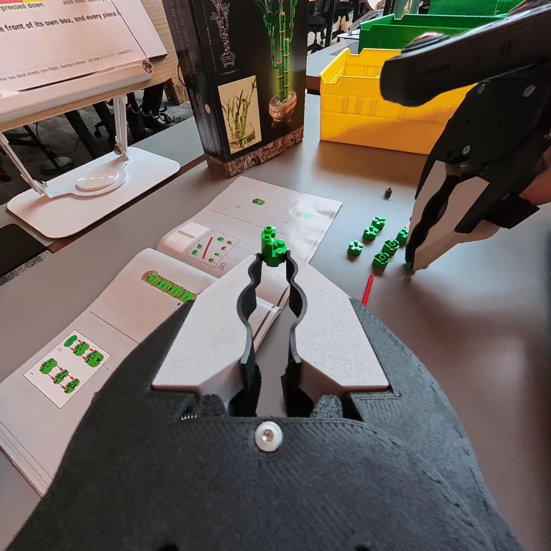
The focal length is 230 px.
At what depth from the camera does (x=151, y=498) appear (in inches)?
1.65

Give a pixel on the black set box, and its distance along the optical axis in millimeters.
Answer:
[247, 83], 320 millimeters

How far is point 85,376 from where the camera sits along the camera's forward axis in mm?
197

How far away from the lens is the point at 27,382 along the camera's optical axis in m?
0.196

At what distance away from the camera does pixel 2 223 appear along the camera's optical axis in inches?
12.92

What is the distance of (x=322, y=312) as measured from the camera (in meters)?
0.088

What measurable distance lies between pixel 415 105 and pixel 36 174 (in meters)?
2.701

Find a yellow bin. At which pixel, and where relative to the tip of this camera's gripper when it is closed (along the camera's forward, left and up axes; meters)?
(372,107), offset (0.227, -0.161, 0.262)

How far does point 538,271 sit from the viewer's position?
25.0 centimetres

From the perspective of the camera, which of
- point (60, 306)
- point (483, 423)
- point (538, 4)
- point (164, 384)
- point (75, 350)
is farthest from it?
point (60, 306)

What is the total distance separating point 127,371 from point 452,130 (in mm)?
278

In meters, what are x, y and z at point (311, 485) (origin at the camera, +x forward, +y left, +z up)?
(0.043, -0.007, -0.039)

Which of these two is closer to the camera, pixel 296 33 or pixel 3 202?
pixel 296 33

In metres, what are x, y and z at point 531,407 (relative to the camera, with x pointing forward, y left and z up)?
(0.174, -0.193, -0.100)

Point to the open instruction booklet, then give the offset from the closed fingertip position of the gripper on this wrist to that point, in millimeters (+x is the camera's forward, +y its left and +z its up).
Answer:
(125, 304), offset (81, 152, -44)

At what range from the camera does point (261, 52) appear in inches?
12.21

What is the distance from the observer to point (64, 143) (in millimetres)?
2150

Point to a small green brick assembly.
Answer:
[272,246]

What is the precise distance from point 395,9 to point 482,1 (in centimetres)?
43.4

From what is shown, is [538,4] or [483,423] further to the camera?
[483,423]

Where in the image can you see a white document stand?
(92, 185)

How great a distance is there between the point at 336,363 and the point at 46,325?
292 millimetres
